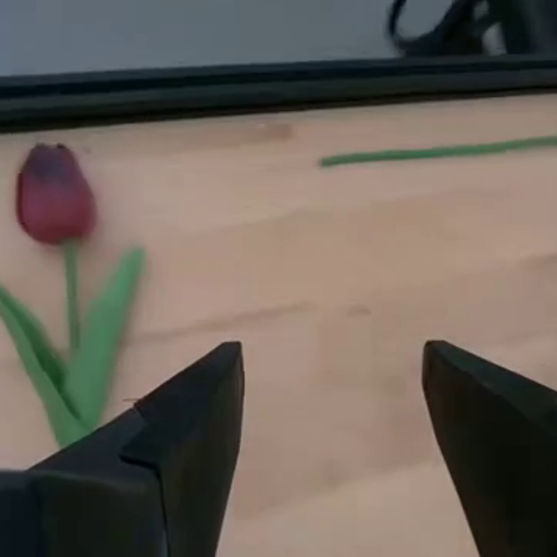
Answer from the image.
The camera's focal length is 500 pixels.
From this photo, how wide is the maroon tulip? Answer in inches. 1.3 inches, roughly.
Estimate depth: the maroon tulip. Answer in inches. 8.9 inches or so.
